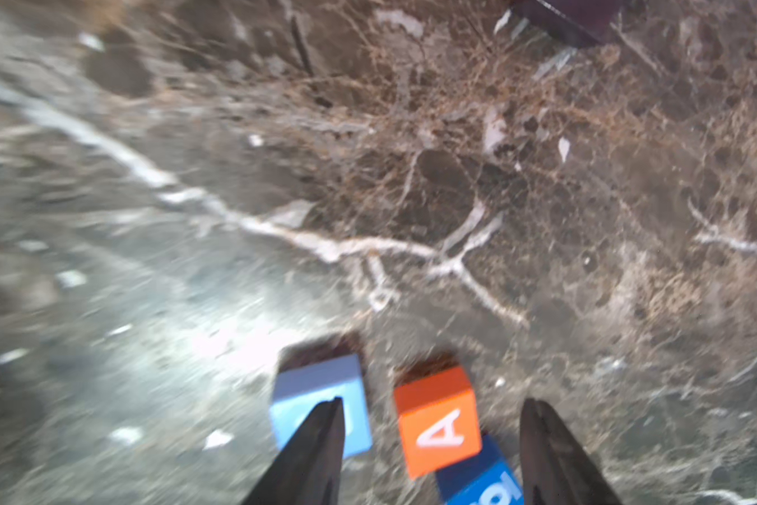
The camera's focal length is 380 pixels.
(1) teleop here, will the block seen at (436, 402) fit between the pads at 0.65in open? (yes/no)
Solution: No.
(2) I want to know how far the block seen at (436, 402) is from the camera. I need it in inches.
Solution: 6in.
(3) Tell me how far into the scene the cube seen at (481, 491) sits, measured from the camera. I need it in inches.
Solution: 6in.
